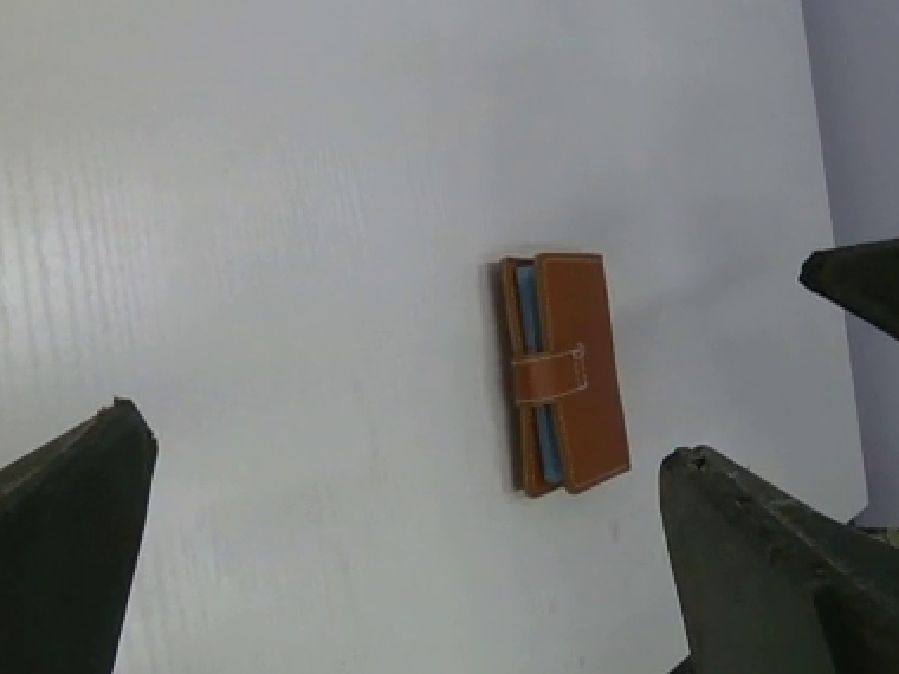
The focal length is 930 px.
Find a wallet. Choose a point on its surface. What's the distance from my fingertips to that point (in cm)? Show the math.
Where the fingertips would meet: pixel (406, 469), depth ≈ 14.9 cm
Wallet: pixel (564, 374), depth ≈ 39.7 cm
Forward = object depth - fingertip depth = 39.7 - 14.9 = 24.8 cm
Right of the fingertips ≈ 5.7 cm
Down from the fingertips ≈ -0.9 cm
Straight-line distance = sqrt(forward^2 + right^2 + down^2) = sqrt(24.8^2 + 5.7^2 + (-0.9)^2) = 25.5 cm
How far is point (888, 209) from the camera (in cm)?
74.8
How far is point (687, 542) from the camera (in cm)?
13.5
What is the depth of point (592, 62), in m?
0.486
